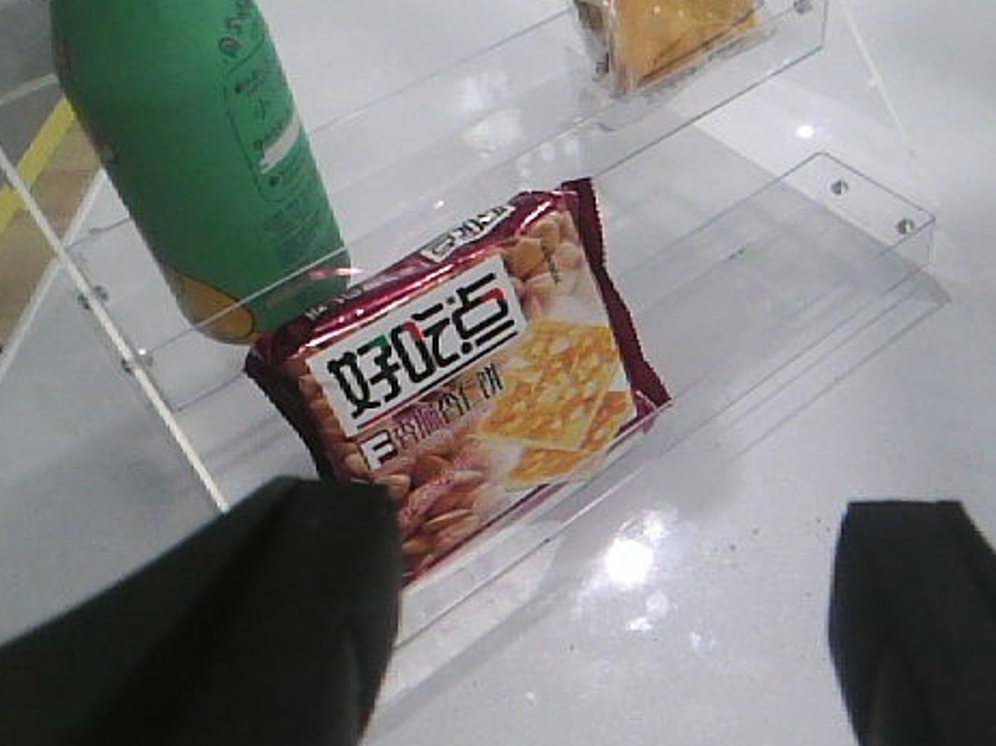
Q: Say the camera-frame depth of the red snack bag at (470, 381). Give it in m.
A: 0.396 m
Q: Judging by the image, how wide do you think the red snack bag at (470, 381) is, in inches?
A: 5.3 in
